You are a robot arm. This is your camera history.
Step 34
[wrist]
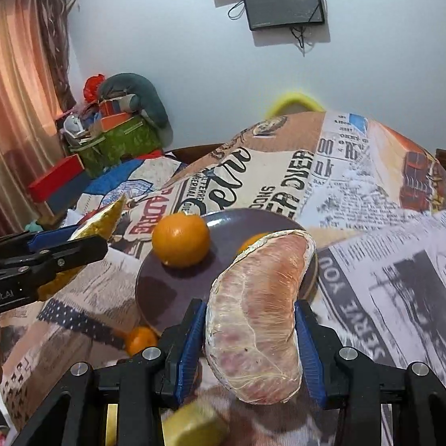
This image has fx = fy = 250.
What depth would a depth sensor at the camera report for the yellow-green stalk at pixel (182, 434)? Looking through the camera, the yellow-green stalk at pixel (182, 434) is about 0.119 metres away.
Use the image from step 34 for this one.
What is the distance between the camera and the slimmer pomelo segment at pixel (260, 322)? The camera is separated from the slimmer pomelo segment at pixel (260, 322) by 0.111 metres.
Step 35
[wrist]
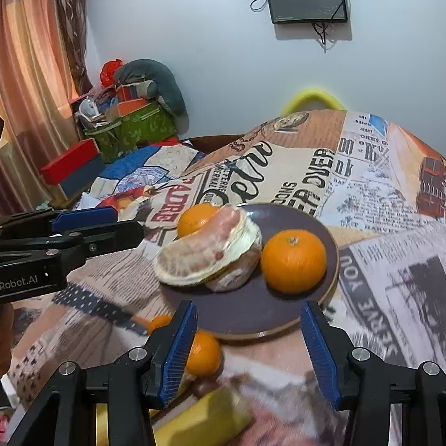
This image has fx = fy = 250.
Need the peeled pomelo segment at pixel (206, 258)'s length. In the real world, the longest dimension of the peeled pomelo segment at pixel (206, 258) is about 0.110 metres.
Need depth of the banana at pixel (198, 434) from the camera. The banana at pixel (198, 434) sits 0.127 metres from the camera.
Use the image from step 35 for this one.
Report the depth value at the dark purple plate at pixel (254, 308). The picture puts the dark purple plate at pixel (254, 308) at a depth of 0.230 metres.
